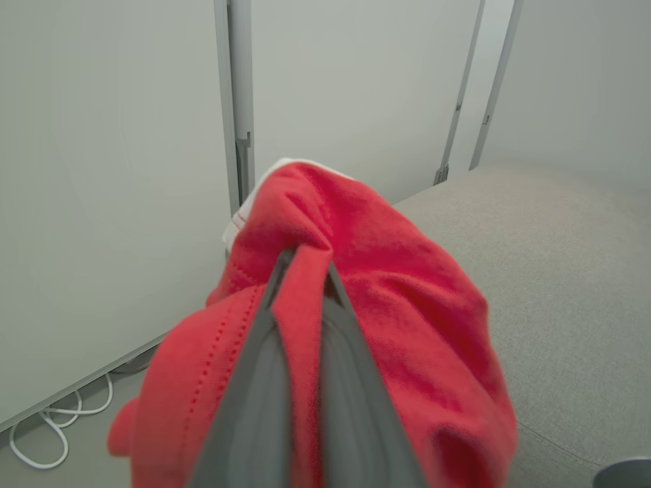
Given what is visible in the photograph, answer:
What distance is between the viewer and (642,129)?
3.233 ft

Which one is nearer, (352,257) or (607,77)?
(352,257)

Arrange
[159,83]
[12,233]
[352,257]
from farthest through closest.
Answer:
[159,83]
[12,233]
[352,257]

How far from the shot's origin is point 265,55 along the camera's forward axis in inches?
25.88

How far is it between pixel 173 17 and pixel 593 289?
2.605 ft

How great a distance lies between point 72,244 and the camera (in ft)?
1.739

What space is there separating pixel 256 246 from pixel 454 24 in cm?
132.8

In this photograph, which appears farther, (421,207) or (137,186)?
(421,207)

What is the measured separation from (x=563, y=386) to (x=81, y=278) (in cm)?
73.1

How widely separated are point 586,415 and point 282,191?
1.427 ft

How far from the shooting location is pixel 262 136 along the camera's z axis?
2.425ft

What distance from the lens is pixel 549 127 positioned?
3.853ft

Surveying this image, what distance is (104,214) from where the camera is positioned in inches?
21.77

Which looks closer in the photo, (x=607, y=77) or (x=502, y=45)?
(x=607, y=77)

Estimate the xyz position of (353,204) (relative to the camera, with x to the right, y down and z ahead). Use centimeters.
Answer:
(0.9, -1.2, 10.0)

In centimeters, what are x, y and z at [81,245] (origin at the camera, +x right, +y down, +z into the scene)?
(-41.7, 0.2, 54.2)

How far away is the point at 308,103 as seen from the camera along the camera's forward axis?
79.4 cm

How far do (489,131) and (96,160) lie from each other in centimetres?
136.7

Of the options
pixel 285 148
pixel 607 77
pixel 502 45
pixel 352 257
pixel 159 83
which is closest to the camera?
pixel 352 257

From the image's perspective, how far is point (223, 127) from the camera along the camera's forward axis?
0.659 meters

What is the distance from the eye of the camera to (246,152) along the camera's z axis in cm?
72.6

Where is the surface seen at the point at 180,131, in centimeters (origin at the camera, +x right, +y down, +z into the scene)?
(-27.0, -20.9, 59.6)

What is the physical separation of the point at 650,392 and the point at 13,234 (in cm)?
86.8
